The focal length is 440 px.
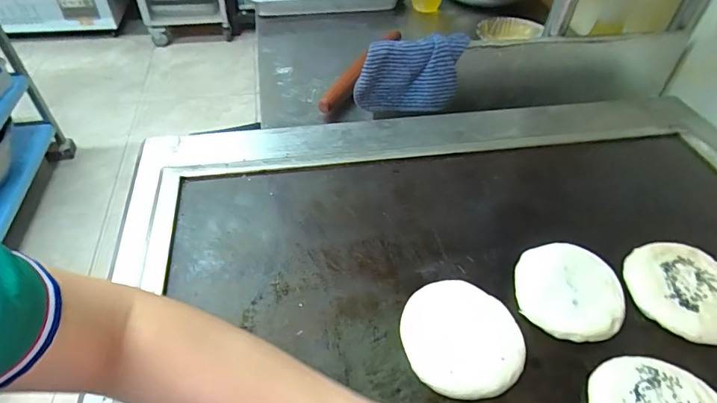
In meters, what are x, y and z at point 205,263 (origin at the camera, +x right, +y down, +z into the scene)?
(-0.174, 0.070, 0.501)

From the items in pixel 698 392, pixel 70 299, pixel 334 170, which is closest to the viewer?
pixel 70 299

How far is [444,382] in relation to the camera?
0.402m

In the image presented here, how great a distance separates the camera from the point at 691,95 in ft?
2.962

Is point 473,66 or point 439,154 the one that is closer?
point 439,154

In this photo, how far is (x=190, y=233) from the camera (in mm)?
535

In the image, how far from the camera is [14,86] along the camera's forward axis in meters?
1.813

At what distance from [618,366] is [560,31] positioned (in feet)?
1.873

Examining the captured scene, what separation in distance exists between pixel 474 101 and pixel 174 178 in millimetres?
521

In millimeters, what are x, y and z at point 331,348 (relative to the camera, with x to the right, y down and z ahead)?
(-26, 145, 434)

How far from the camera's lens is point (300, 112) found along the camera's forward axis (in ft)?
2.769

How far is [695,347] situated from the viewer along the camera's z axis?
1.477 ft

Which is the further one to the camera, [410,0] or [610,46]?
[410,0]

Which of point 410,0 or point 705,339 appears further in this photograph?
point 410,0

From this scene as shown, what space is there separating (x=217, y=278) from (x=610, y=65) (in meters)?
0.762

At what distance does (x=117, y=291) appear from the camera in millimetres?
301

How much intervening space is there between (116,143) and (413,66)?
1937 millimetres

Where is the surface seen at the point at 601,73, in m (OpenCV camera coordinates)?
(0.444, -0.234, 0.802)

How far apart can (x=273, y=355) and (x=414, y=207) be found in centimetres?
29.3

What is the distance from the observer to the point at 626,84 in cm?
82.6

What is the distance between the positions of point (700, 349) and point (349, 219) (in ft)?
1.302

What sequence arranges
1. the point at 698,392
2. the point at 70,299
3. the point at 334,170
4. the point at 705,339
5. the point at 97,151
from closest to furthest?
the point at 70,299 < the point at 698,392 < the point at 705,339 < the point at 334,170 < the point at 97,151

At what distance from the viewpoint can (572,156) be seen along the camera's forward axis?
0.663m
